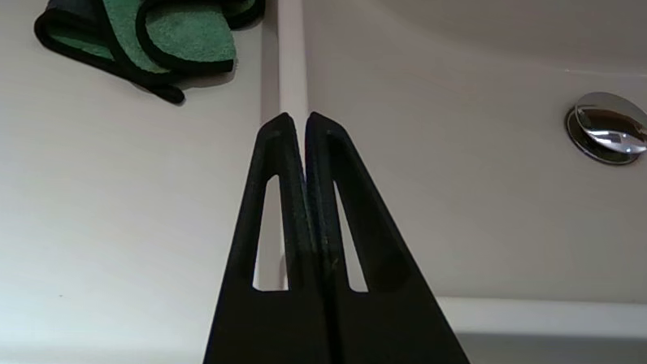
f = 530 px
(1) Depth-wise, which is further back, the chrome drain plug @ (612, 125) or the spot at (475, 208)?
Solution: chrome drain plug @ (612, 125)
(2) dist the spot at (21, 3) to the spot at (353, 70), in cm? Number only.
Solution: 26.0
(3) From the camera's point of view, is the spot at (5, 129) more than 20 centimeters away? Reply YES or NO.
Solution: YES
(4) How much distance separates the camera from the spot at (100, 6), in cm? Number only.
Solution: 33.3
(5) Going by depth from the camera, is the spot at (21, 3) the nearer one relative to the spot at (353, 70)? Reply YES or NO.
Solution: YES
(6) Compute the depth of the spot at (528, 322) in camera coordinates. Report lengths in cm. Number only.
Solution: 24.1
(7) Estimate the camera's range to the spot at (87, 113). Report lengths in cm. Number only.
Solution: 32.0
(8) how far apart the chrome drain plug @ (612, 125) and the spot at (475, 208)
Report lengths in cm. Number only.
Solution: 16.5
